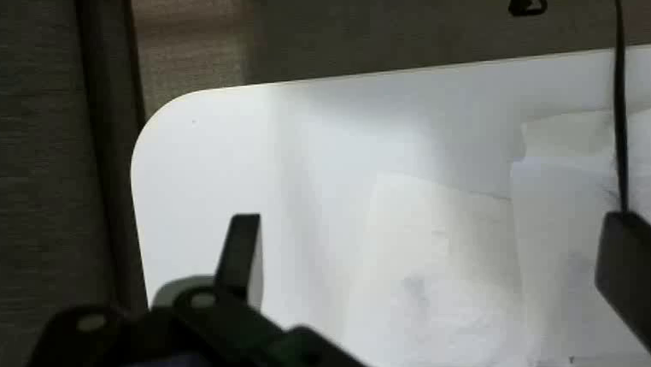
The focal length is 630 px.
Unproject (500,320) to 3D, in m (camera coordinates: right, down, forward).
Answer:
(0.138, 0.108, 0.503)

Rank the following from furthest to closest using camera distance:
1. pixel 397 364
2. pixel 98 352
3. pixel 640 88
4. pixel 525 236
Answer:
pixel 397 364
pixel 525 236
pixel 640 88
pixel 98 352

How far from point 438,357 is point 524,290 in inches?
3.50

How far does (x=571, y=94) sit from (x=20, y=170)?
75.2 centimetres

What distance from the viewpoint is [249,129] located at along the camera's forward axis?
1.674 feet

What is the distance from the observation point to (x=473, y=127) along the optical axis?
0.474 m

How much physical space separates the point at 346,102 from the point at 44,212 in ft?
1.949

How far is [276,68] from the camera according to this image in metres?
1.182

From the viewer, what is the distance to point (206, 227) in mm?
537

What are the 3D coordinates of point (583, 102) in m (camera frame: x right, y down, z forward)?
(0.187, -0.059, 0.456)

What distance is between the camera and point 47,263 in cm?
91.3

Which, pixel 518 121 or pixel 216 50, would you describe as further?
pixel 216 50

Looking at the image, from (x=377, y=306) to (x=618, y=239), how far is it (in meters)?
0.380

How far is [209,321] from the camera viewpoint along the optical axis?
0.109m

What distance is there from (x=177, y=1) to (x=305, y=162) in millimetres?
818

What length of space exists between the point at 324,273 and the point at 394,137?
0.421 ft

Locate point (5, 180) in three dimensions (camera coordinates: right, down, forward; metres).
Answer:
(-0.461, -0.004, 0.894)

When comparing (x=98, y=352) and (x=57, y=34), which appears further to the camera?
(x=57, y=34)

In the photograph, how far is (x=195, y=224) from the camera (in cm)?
53.9

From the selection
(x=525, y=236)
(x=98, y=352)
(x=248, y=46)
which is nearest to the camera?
(x=98, y=352)

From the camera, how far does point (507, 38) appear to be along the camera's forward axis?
1.089 meters

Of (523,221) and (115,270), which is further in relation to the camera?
(115,270)

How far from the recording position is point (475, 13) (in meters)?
1.092
